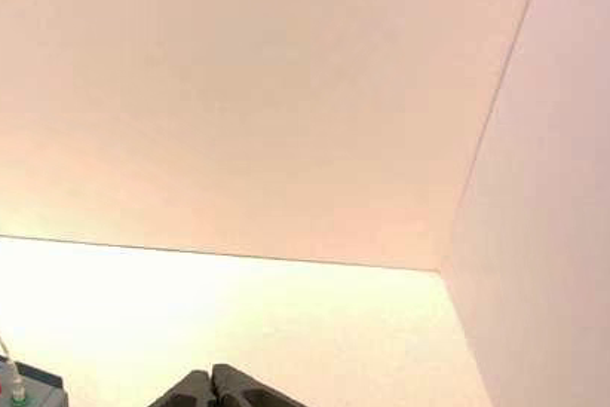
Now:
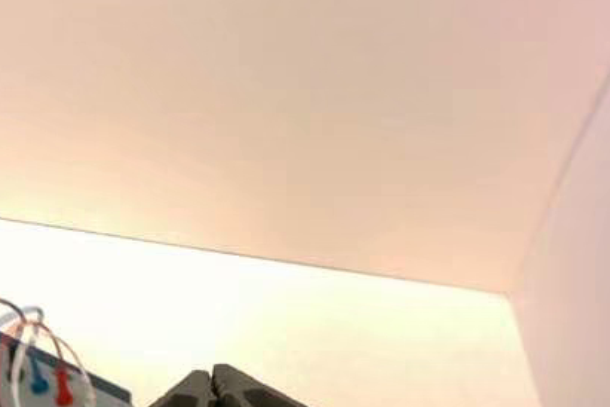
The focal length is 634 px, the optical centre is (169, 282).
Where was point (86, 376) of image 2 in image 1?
[13, 364]
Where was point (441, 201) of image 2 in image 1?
[369, 183]
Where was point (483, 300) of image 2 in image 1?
[417, 281]
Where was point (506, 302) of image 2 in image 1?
[439, 279]
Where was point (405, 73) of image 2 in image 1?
[323, 55]
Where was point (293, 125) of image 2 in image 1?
[218, 114]
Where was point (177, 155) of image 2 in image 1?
[105, 151]
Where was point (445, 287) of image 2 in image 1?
[381, 271]
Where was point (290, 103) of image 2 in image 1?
[213, 91]
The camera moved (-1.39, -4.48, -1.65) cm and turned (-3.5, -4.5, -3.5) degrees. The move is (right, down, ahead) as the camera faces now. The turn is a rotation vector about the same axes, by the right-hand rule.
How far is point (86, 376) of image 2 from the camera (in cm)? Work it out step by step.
Match in image 1: (13, 364)
Lens distortion: small
With the camera's turn undone = (13, 364) rotated by (3.5, 4.5, 3.5) degrees = (62, 316)
Disparity in y = 316 - 376 = -60 px
Pixels from centre = 316 - 282 = 34 px
Depth = (focal length * move down - pixels from centre * move ahead) / disparity = (634 * (-4.48) - 34 * (-1.65)) / (-60) = (-2840.32 - (-56.1)) / (-60) = -2784.22 / (-60) = 46.4 cm
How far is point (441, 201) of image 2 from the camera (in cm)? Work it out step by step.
Match in image 1: (369, 183)
Lens distortion: small
With the camera's turn undone = (369, 183) rotated by (3.5, 4.5, 3.5) degrees = (435, 154)
Disparity in y = 154 - 201 = -47 px
Pixels from centre = 154 - 282 = -128 px
Depth = (focal length * move down - pixels from centre * move ahead) / disparity = (634 * (-4.48) - (-128) * (-1.65)) / (-47) = (-2840.32 - 211.2) / (-47) = -3051.52 / (-47) = 64.9 cm
